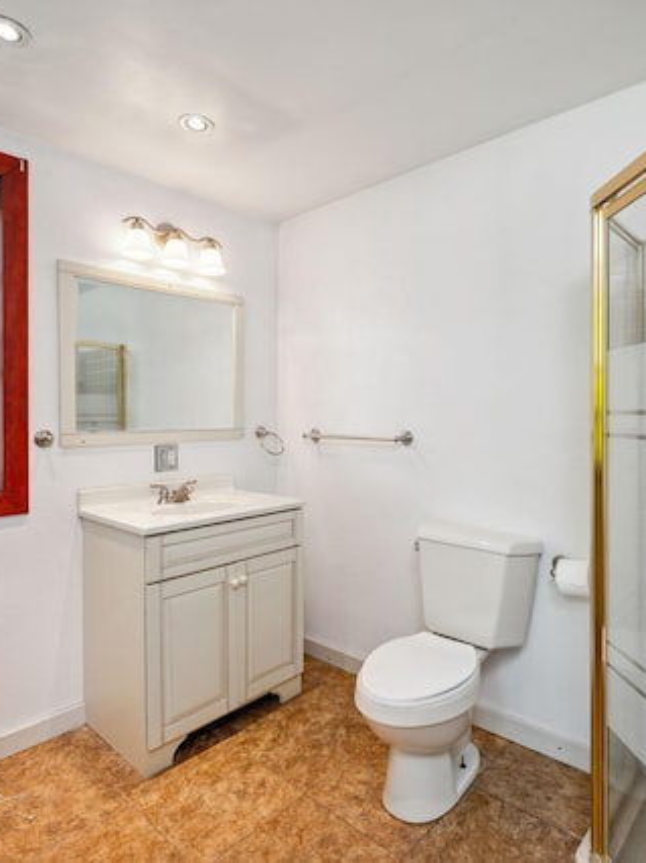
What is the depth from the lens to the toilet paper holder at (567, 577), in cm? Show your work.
Opposite edges: (569, 556), (569, 597)
True size parallel to the image plane ≈ 13.7 cm
Size in pixels = 597 − 556 = 41 px
Focal length ≈ 520 px
Depth = focal length × true size / size in pixels = 520 × 13.7 / 41 = 173.8 cm
